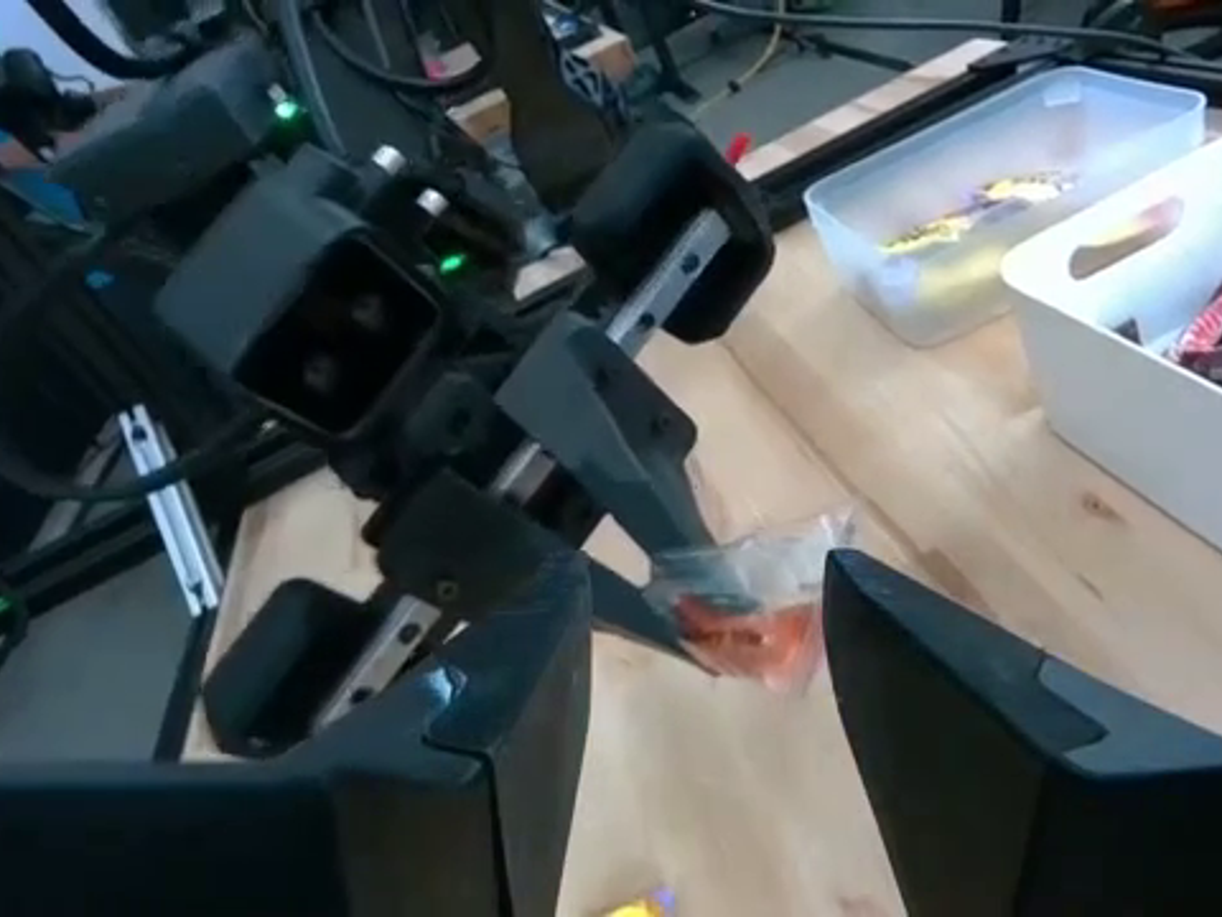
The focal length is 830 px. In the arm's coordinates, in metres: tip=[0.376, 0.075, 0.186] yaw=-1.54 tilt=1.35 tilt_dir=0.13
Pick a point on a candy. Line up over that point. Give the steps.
Candy: pixel (747, 627)
Spot straight below the gripper: below the image
Offset right in the image ≈ -0.005 m
Offset up in the image ≈ 0.018 m
Image right, in the arm's axes = (cos(yaw), sin(yaw)) = (cos(-1.54), sin(-1.54)) = (0.031, -1.000)
Image up, in the arm's axes = (-sin(yaw), cos(yaw)) = (1.000, 0.031)
Move = offset right * image right + offset up * image up = -0.005 * (0.031, -1.000) + 0.018 * (1.000, 0.031) = (0.018, 0.006) m
Target = tip + move = (0.376, 0.075) + (0.018, 0.006) = (0.394, 0.081) m
Length of the move = sqrt(0.018^2 + 0.006^2) = 0.019 m
Lined up before the move (within 0.02 m)? 0.019 < 0.02, so yes
